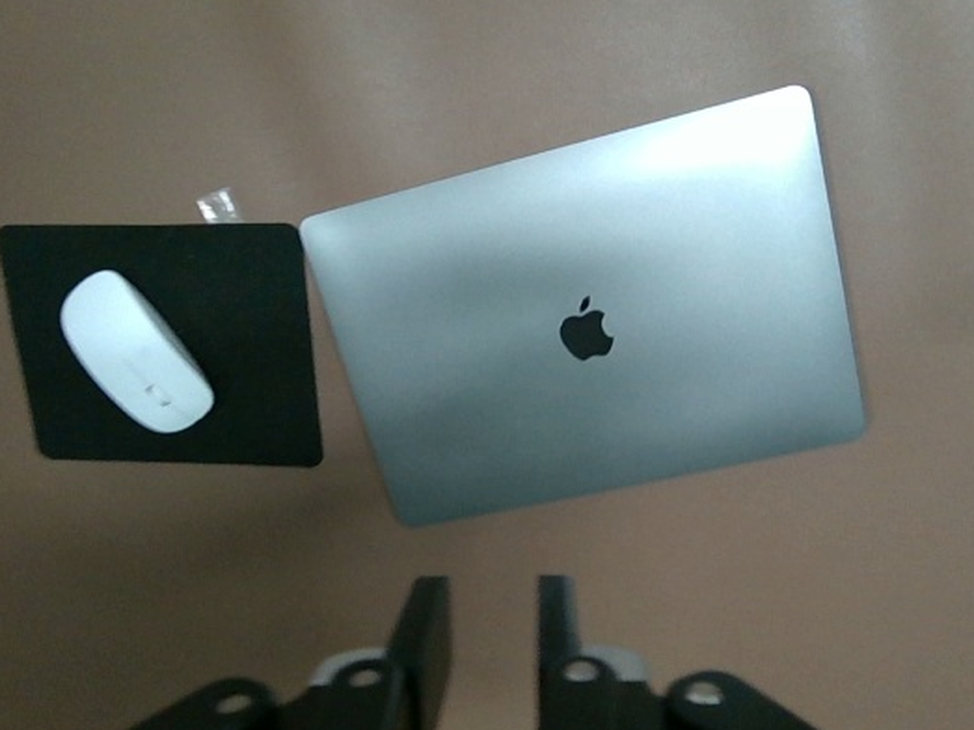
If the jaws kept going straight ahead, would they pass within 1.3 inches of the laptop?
No
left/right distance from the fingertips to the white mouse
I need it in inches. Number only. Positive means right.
-9.9
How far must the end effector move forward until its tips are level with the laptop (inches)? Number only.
10.6
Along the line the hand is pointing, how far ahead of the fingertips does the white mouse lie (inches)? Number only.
11.3
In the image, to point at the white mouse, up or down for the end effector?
up
